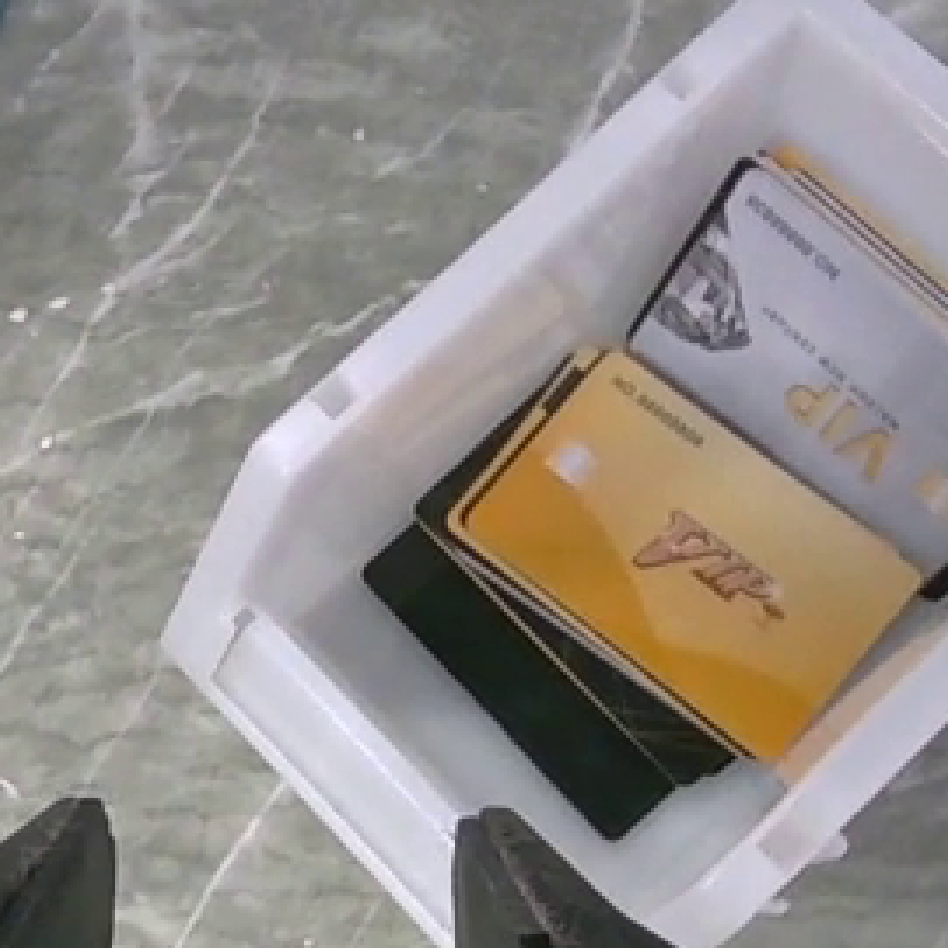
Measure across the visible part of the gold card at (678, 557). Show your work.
Real size ≈ 5.6 cm
Opposite edges: (607, 655), (756, 452)
Apparent size = √((756 - 607)² + (655 - 452)²) = 252 px
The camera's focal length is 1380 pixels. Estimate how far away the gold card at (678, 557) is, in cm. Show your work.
Distance = focal length · real size / apparent size = 1380 · 5.6 / 252 = 30.7 cm
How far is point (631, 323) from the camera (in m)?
0.321
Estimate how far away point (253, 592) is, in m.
0.282
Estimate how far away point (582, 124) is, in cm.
34.1
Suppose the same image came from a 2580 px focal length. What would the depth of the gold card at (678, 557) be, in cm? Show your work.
Distance = focal length · real size / apparent size = 2580 · 5.6 / 252 = 57.3 cm
